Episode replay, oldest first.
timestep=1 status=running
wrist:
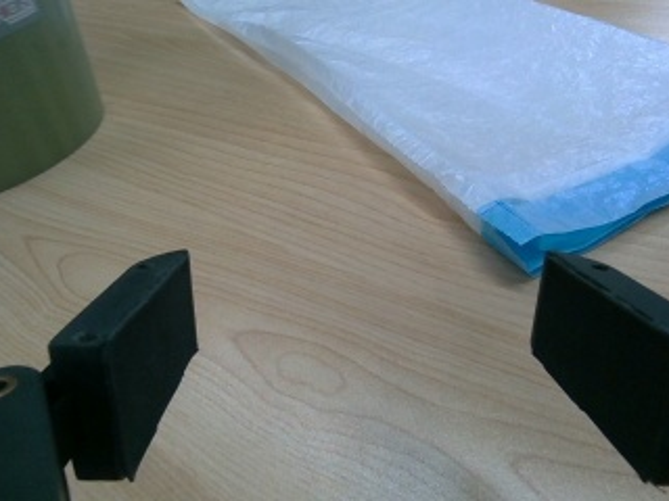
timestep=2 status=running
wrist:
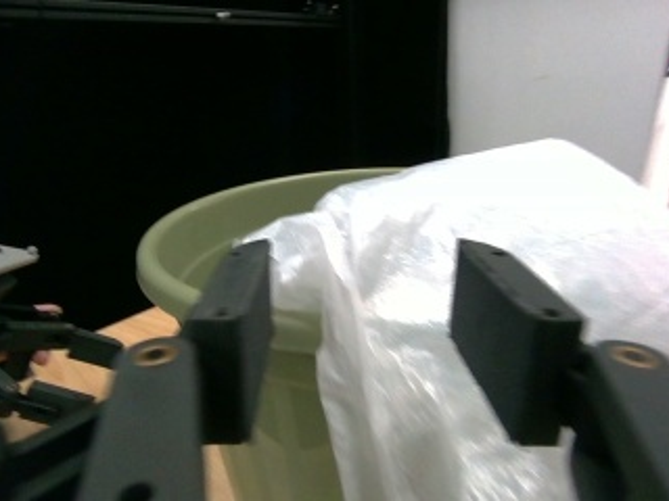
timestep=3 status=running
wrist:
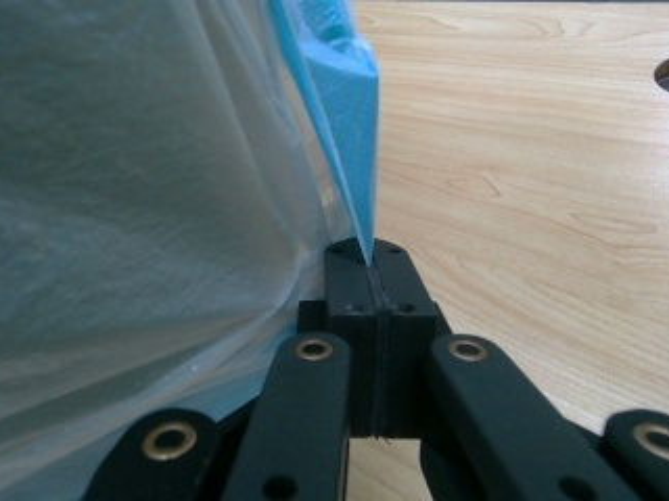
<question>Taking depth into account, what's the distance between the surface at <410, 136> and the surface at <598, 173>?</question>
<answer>11.3 cm.</answer>
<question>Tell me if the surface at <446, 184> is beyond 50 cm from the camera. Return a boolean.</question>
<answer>False</answer>
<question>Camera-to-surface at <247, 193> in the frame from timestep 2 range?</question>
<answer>29.4 cm.</answer>
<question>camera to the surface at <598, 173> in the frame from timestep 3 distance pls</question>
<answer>24.6 cm.</answer>
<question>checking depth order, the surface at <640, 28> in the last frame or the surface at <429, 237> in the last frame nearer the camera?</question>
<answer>The surface at <429, 237> in the last frame.</answer>
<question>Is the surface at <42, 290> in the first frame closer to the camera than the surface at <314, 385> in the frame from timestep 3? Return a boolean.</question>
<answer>False</answer>
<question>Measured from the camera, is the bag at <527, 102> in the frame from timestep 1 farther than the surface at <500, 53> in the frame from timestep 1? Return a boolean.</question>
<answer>False</answer>
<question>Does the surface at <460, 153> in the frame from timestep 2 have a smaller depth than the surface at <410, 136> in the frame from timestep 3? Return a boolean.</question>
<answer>False</answer>
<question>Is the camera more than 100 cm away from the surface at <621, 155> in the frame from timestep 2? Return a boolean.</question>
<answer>True</answer>
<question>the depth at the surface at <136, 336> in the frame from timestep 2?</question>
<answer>50.5 cm.</answer>
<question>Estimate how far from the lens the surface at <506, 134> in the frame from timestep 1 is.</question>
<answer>24.9 cm.</answer>
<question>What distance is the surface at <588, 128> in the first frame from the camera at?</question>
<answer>24.6 cm.</answer>
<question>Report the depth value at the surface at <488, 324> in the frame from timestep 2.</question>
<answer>8.9 cm.</answer>
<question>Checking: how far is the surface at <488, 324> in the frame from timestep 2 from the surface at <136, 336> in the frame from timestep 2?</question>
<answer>49.4 cm.</answer>
